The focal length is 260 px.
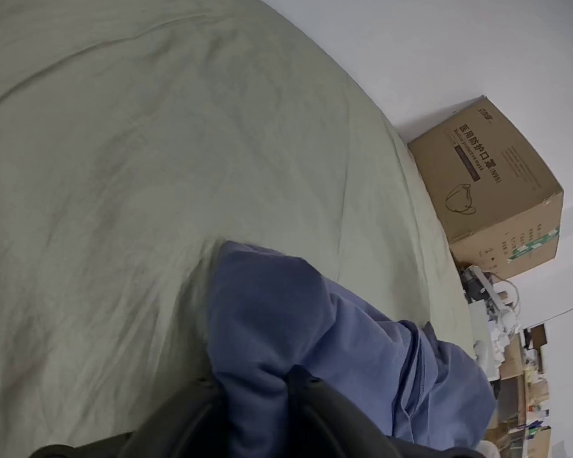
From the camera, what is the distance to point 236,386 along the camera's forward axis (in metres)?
0.08

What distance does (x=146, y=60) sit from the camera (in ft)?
0.50

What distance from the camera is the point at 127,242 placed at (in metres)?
0.10

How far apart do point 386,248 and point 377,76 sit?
94.1cm

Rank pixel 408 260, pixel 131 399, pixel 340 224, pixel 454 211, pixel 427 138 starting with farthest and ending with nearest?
pixel 427 138, pixel 454 211, pixel 408 260, pixel 340 224, pixel 131 399

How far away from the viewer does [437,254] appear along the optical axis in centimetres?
53.3

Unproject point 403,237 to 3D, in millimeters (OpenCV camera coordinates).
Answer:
(180, 9, 369)

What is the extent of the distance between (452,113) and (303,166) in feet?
3.95

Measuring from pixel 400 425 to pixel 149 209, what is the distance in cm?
22.7

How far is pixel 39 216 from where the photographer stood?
0.07 metres

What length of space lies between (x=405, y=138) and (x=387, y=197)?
0.96m

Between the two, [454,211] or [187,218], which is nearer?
[187,218]

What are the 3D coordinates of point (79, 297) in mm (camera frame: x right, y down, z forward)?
(-78, 24, 73)

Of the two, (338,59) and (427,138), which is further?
(427,138)

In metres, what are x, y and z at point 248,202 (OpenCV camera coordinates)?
(-0.024, -0.017, 0.161)

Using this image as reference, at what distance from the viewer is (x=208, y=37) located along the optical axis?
0.24 metres

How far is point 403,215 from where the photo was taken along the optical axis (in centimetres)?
42.1

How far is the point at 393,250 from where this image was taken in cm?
31.1

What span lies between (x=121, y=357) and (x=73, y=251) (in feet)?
0.15

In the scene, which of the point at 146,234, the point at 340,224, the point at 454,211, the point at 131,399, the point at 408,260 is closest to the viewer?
the point at 131,399

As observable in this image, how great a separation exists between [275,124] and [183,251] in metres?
0.17

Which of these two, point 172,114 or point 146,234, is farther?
point 172,114

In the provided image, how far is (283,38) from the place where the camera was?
474mm
